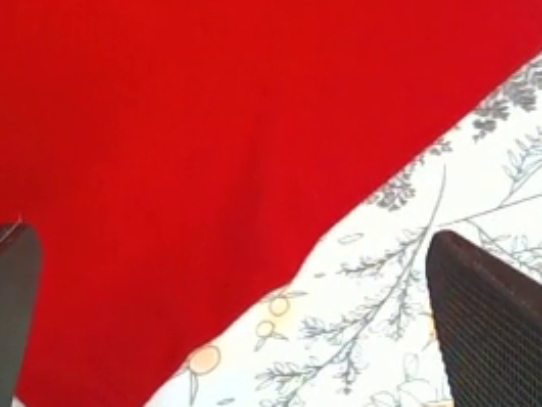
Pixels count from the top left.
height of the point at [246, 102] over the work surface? about 0cm
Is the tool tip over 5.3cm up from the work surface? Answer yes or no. yes
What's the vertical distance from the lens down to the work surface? about 24cm
